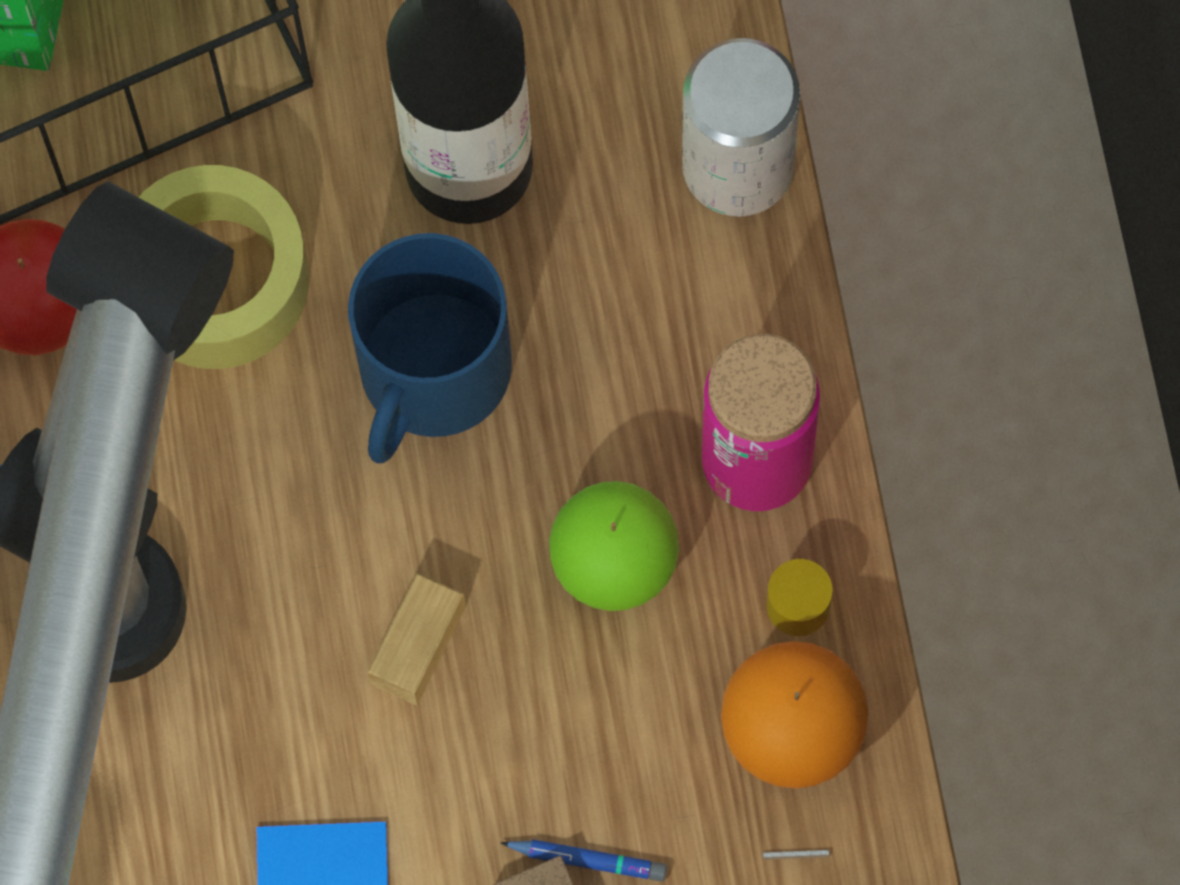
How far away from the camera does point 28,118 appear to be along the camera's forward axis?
8.730ft

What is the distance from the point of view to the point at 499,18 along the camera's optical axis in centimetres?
244.3

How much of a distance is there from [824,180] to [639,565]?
0.875 meters

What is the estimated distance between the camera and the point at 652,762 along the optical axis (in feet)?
8.331

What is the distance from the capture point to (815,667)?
8.140 feet

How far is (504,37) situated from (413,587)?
0.321 metres

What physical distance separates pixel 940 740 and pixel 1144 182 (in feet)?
1.389

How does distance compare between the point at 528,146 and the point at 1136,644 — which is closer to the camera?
the point at 528,146

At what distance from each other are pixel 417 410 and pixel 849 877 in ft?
1.182

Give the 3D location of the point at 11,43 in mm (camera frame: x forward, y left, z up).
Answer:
(2634, 340, 235)

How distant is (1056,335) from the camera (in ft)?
10.802

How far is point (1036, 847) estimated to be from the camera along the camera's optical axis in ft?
10.431

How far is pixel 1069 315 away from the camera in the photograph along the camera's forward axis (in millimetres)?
3297

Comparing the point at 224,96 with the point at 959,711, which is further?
the point at 959,711

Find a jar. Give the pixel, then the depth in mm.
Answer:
[759,422], 2446 mm

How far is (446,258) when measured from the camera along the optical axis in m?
2.556

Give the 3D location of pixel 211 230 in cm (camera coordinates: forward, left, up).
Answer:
(263.8, 22.3, 12.5)
